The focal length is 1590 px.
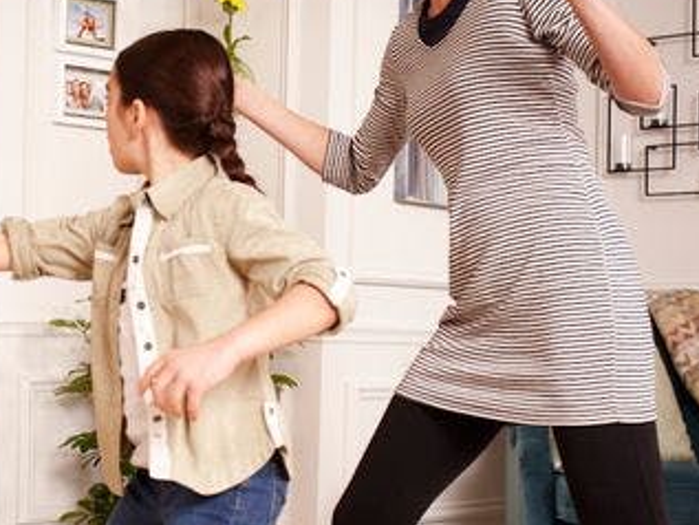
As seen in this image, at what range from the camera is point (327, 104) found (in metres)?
4.36

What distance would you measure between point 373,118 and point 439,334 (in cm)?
38

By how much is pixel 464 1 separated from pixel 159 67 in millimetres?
566

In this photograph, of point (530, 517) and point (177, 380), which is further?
point (530, 517)

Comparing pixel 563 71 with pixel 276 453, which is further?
pixel 563 71

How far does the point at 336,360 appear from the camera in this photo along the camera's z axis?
4.32 m

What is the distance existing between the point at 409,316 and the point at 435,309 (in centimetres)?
16

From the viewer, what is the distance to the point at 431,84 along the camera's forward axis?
2.50 metres

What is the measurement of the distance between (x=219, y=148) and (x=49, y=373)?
229 centimetres

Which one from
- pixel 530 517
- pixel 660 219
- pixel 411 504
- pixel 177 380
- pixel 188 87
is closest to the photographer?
pixel 177 380

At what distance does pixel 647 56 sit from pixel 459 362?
1.88 feet

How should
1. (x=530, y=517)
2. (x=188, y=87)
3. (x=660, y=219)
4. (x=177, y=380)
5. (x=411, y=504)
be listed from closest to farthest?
(x=177, y=380)
(x=188, y=87)
(x=411, y=504)
(x=530, y=517)
(x=660, y=219)

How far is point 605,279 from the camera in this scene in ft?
7.83

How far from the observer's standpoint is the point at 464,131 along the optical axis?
96.8 inches

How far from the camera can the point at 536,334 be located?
2374mm

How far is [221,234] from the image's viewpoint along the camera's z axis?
203 cm

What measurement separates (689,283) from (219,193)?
3229 millimetres

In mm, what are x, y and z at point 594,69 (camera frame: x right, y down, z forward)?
(330, -262, 2257)

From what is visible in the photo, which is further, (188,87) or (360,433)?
(360,433)

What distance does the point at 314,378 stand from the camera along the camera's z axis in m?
4.29

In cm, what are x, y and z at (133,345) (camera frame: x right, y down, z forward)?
(-28, 11, 202)

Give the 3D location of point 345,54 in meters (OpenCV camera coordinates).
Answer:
(-0.02, -0.57, 4.41)

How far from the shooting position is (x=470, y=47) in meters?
2.43
